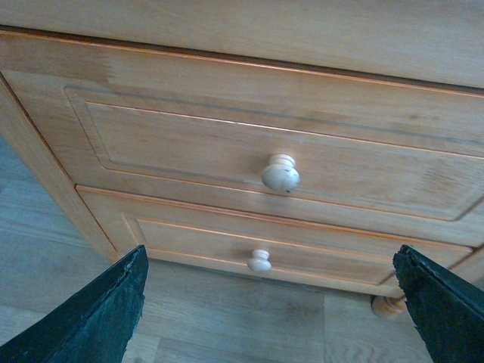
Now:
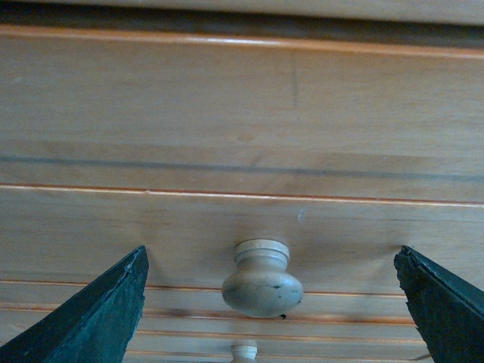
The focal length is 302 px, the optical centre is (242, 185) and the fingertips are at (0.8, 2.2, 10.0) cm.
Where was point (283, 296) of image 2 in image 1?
[289, 176]
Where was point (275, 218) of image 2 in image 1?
[289, 142]
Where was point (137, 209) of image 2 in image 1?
[230, 131]
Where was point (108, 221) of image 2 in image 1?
[212, 137]
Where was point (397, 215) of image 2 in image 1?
[344, 145]
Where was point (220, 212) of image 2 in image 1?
[266, 136]
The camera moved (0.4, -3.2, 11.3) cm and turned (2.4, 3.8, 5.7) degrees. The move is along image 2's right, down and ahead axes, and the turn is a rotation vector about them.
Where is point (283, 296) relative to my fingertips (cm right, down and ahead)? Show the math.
Match in image 1: (289, 176)
Lens distortion: small
With the camera's turn undone = (289, 176) rotated by (-2.4, -3.8, -5.7) degrees = (268, 185)
Parallax in y = 185 - 296 = -111 px
Pixels from centre = 185 - 185 = 0 px
Depth = (focal length × move down - pixels from centre × move ahead) / parallax = (302 × (-3.2) - 0 × 11.3) / (-111) = (-966.4 - 0) / (-111) = -966.4 / (-111) = 8.7 cm
Right of the camera = (x - centre x) × depth / focal length = (283 - 242) × 8.7 / 302 = 1.2 cm
Down from the camera = (y - centre y) × depth / focal length = (296 - 185) × 8.7 / 302 = 3.2 cm
From the fingertips = (right, down, depth) - fingertips = (1.2, 3.2, 8.7) - (0.8, 2.2, 10.0) = (0.4, 1.0, -1.3) cm
Is that point where the fingertips would close? yes
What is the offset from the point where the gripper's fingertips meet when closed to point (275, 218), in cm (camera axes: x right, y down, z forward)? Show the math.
Match in image 1: (289, 142)
Lens distortion: small
With the camera's turn undone = (289, 142) rotated by (-2.4, -3.8, -5.7) degrees = (265, 152)
Parallax in y = 152 - 218 = -66 px
Pixels from centre = 152 - 185 = -33 px
Depth = (focal length × move down - pixels from centre × move ahead) / parallax = (302 × (-3.2) - (-33) × 11.3) / (-66) = (-966.4 - (-372.9)) / (-66) = -593.5 / (-66) = 9.0 cm
Right of the camera = (x - centre x) × depth / focal length = (275 - 242) × 9.0 / 302 = 1.0 cm
Down from the camera = (y - centre y) × depth / focal length = (218 - 185) × 9.0 / 302 = 1.0 cm
From the fingertips = (right, down, depth) - fingertips = (1.0, 1.0, 9.0) - (0.8, 2.2, 10.0) = (0.2, -1.2, -1.0) cm
Is that point where the fingertips would close? maybe
